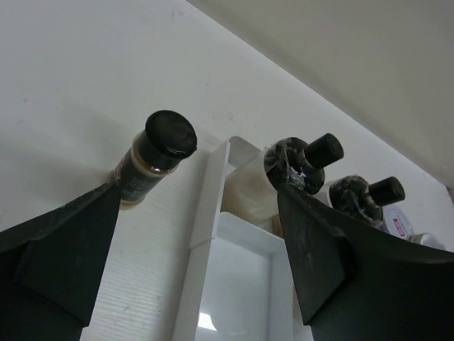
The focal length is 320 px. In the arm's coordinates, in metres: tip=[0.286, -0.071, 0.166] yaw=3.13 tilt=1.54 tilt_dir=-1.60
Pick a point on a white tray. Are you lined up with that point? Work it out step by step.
White tray: pixel (236, 300)
Where the gripper would land if it went straight down: (91, 275)
Error right in the image ≈ 0.139 m
Error up in the image ≈ -0.001 m
Image right, in the arm's axes = (cos(yaw), sin(yaw)) = (cos(3.13), sin(3.13)) = (-1.000, 0.012)
Image up, in the arm's axes = (-sin(yaw), cos(yaw)) = (-0.012, -1.000)
Move = error right × image right + error up × image up = 0.139 × (-1.000, 0.012) + (-0.001) × (-0.012, -1.000) = (-0.139, 0.003) m
New position = tip + move = (0.286, -0.071) + (-0.139, 0.003) = (0.147, -0.068) m
Distance to move = √((-0.139)² + 0.003²) = 0.139 m
Lined up (within 0.02 m)? 0.139 ≥ 0.02, so no
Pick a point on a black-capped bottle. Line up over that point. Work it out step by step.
Black-capped bottle: pixel (166, 142)
Where the gripper would land if it went straight down: (91, 275)
Error right in the image ≈ 0.005 m
Error up in the image ≈ 0.066 m
Image right, in the arm's axes = (cos(yaw), sin(yaw)) = (cos(3.13), sin(3.13)) = (-1.000, 0.012)
Image up, in the arm's axes = (-sin(yaw), cos(yaw)) = (-0.012, -1.000)
Move = error right × image right + error up × image up = 0.005 × (-1.000, 0.012) + 0.066 × (-0.012, -1.000) = (-0.006, -0.066) m
New position = tip + move = (0.286, -0.071) + (-0.006, -0.066) = (0.280, -0.137) m
Distance to move = √((-0.006)² + (-0.066)²) = 0.066 m
Lined up before the move (within 0.02 m)? 0.066 ≥ 0.02, so no
